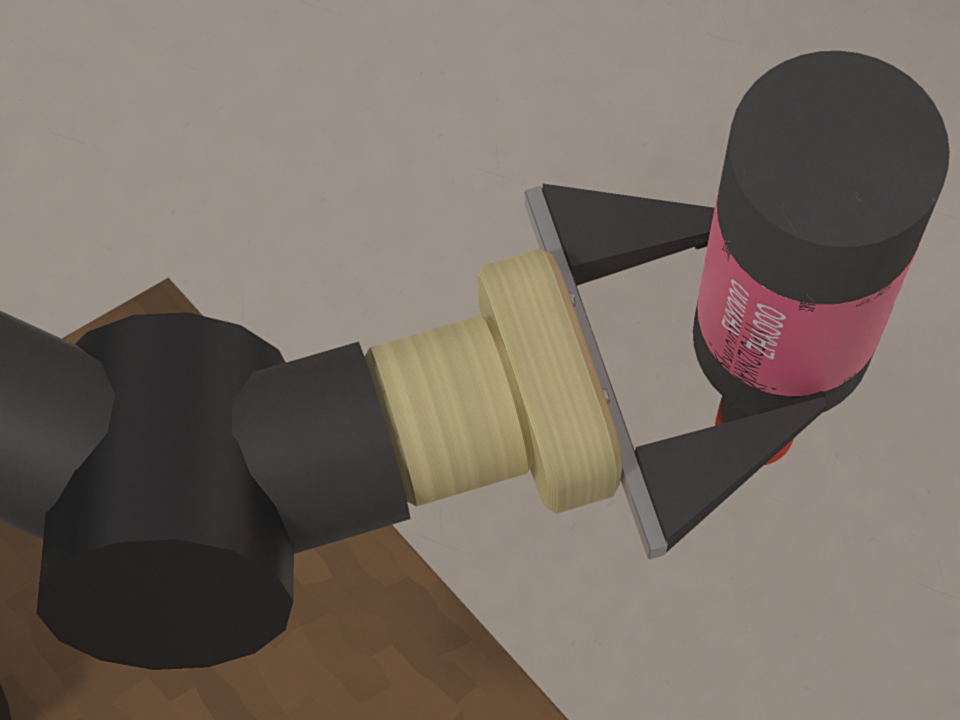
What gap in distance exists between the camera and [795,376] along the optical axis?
0.659 meters

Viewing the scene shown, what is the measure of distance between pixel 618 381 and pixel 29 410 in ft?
4.943

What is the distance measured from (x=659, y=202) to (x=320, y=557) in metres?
0.324

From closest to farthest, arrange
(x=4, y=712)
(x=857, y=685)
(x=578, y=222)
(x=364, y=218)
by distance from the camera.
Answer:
(x=578, y=222) < (x=4, y=712) < (x=857, y=685) < (x=364, y=218)

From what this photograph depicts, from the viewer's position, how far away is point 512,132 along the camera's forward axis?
7.629 feet

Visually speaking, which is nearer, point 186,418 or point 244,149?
point 186,418

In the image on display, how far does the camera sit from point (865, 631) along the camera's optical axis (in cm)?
194.5

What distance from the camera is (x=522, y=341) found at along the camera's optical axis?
65.6cm

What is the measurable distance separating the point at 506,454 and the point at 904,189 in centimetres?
15.5

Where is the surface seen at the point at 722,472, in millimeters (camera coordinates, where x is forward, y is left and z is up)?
(660, -76, -35)

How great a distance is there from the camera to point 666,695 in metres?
1.906

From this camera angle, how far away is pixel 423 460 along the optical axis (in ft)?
2.138

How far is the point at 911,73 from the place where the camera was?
7.799ft

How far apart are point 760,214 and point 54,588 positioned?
23.7 cm

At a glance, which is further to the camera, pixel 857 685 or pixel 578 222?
pixel 857 685

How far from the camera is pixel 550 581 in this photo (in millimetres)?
1979

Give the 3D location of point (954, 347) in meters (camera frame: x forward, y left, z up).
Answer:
(2.143, -0.480, 0.013)

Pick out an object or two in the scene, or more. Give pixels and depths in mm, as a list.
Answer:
- bottle (814, 228): 570 mm
